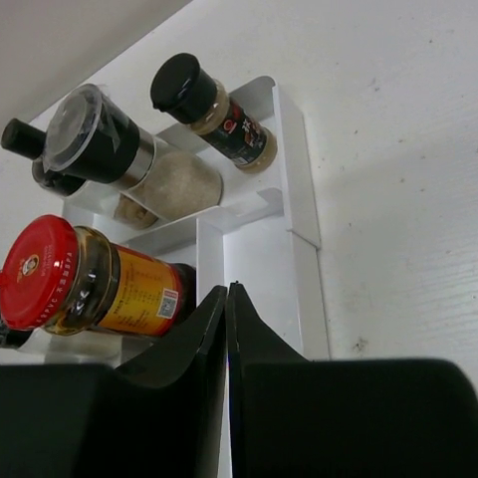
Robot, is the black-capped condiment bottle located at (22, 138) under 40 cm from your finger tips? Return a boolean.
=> true
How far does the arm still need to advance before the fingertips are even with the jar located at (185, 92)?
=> 14.8 cm forward.
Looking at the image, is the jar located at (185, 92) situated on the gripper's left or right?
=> Left, that's it.
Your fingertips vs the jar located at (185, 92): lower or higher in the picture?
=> In the picture, the fingertips appear lower than the jar located at (185, 92).
